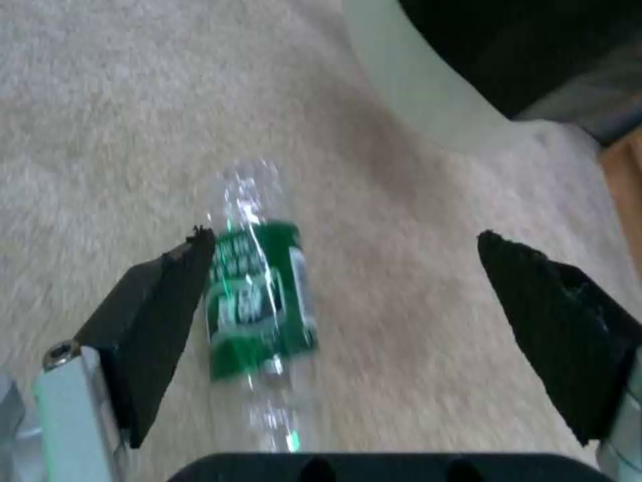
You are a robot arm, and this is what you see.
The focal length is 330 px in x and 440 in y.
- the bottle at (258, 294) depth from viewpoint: 0.158 m.
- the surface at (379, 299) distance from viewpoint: 0.260 m.
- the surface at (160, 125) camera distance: 0.222 m.
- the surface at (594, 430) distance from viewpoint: 0.077 m.
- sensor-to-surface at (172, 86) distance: 0.237 m.
